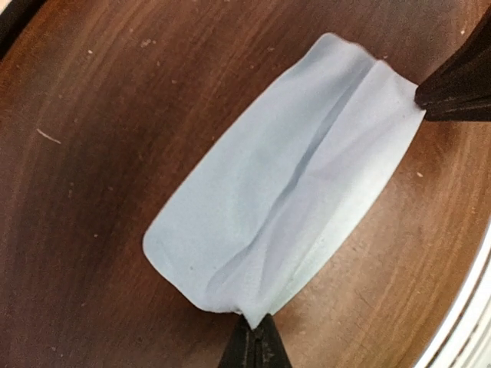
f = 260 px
estimated width of the cloth @ (284, 187) (centimetres) = 6.4
the cloth @ (284, 187) camera distance (centimetres) = 10.0
